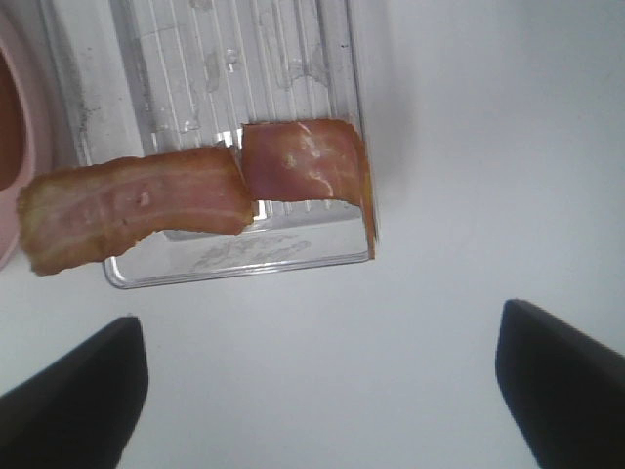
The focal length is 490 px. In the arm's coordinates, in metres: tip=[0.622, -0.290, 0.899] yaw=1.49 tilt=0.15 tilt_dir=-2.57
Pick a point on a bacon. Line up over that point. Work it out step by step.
Bacon: at (83, 215)
Going straight down, the gripper lands at: (332, 207)
Gap right in the picture ≈ -0.109 m
Gap up in the picture ≈ 0.005 m
Picture right, in the arm's axes = (cos(yaw), sin(yaw)) = (cos(1.49), sin(1.49)) = (0.081, 0.997)
Picture up, in the arm's axes = (-sin(yaw), cos(yaw)) = (-0.997, 0.081)
Move = gap right · picture right + gap up · picture up = -0.109 · (0.081, 0.997) + 0.005 · (-0.997, 0.081) = (-0.014, -0.108) m
Goal = tip + move = (0.622, -0.290) + (-0.014, -0.108) = (0.608, -0.398) m
Distance to move = √((-0.014)² + (-0.108)²) = 0.109 m
Lined up already (within 0.02 m)? 0.109 ≥ 0.02, so no
